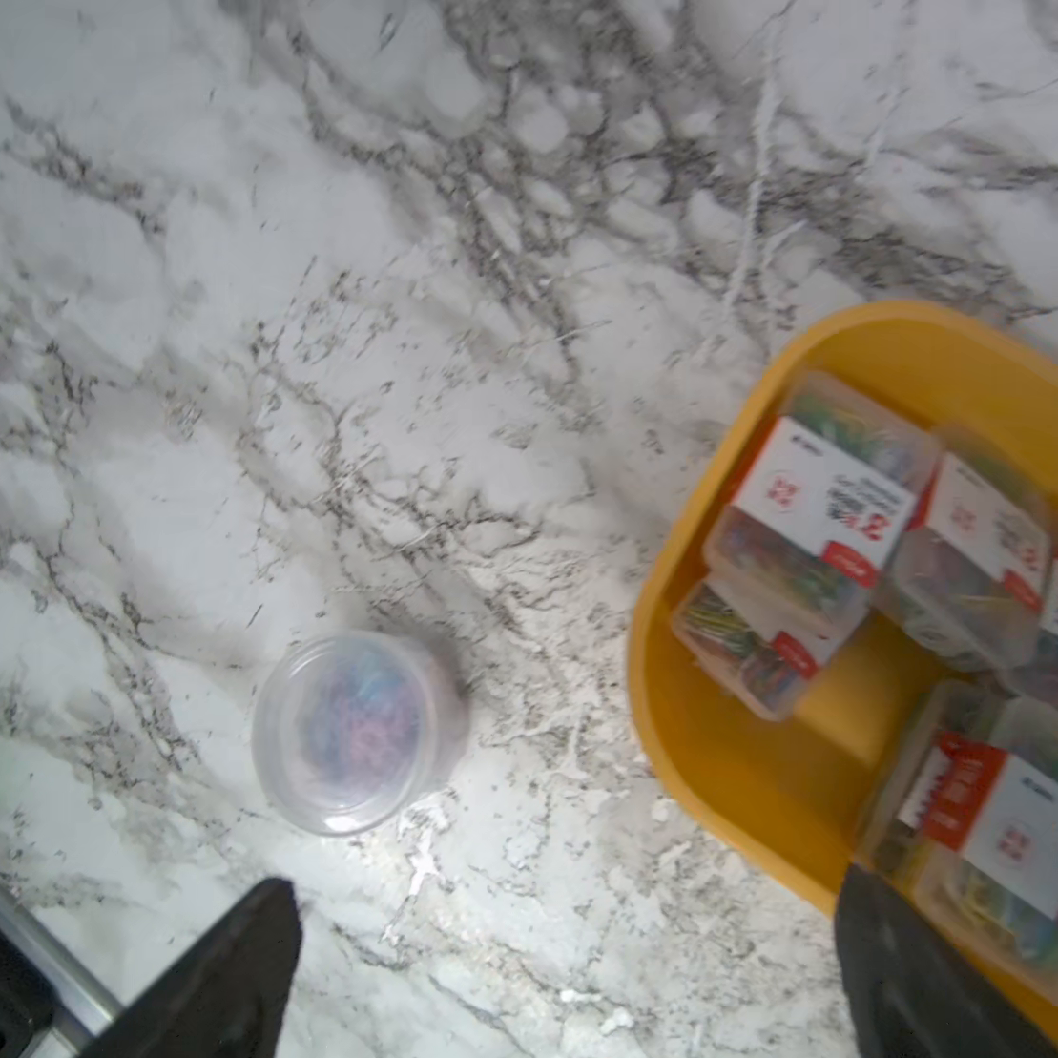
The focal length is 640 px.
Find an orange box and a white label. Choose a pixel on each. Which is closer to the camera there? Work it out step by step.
Orange box: pixel (776, 787), depth ≈ 23.9 cm
White label: pixel (814, 492), depth ≈ 20.5 cm
Comparison: 20.5 < 23.9
Closer: white label
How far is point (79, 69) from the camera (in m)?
0.299
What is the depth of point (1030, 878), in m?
0.188
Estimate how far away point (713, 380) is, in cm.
26.8
